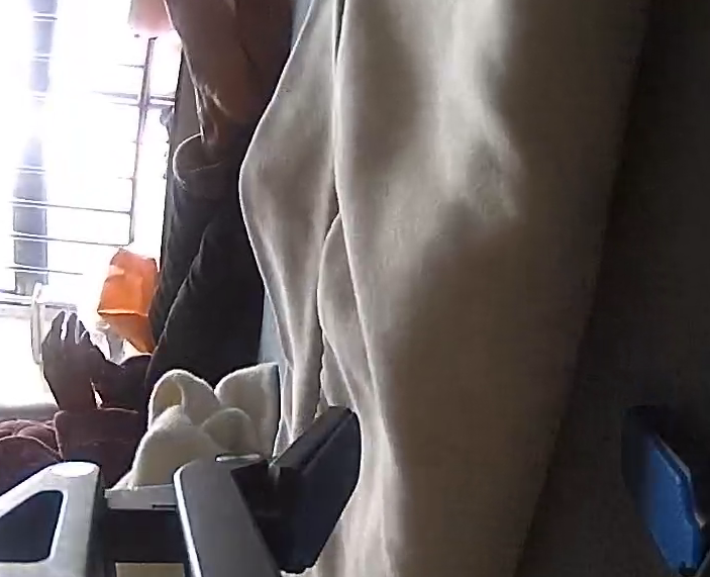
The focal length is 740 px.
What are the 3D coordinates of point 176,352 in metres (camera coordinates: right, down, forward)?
(-0.221, 0.078, 0.910)

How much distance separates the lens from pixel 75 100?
88.20 inches

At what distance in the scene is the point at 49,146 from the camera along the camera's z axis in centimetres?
229.9

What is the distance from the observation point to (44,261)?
2.482 m

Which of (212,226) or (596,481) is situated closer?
(596,481)

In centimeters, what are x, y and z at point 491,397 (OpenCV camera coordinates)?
(3.2, 2.6, 17.4)

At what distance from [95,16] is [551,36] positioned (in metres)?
2.266

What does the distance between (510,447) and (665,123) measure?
8.5cm

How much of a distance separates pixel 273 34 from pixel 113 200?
5.644ft

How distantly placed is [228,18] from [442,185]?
78.8 centimetres

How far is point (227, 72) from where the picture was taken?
2.860 feet

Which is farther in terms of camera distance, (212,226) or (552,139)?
(212,226)

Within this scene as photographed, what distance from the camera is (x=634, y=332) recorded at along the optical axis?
170mm

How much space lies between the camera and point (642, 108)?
0.167 meters

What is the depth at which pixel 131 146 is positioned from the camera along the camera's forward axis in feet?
7.680

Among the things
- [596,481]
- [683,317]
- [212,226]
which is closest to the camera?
[683,317]

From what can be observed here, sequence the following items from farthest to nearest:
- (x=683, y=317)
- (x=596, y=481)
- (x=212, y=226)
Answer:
(x=212, y=226), (x=596, y=481), (x=683, y=317)

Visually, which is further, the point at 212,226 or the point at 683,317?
the point at 212,226

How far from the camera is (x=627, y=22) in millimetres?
148

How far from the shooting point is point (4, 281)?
2.501 m

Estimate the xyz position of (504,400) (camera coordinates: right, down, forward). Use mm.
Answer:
(35, 26, 174)

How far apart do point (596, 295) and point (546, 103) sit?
56 millimetres
